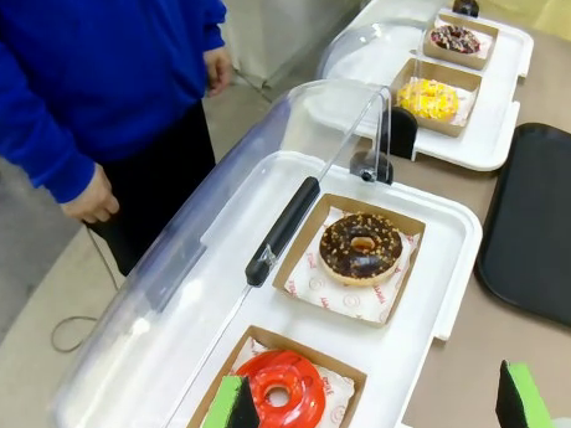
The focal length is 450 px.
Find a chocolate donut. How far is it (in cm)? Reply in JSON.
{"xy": [361, 245], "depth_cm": 50.7}
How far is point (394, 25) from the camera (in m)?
0.563
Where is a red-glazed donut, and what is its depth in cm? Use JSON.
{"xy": [284, 424], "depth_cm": 38.3}
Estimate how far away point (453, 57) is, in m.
0.747
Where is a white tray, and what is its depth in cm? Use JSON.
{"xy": [111, 424], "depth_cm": 40.5}
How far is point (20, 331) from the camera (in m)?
1.410
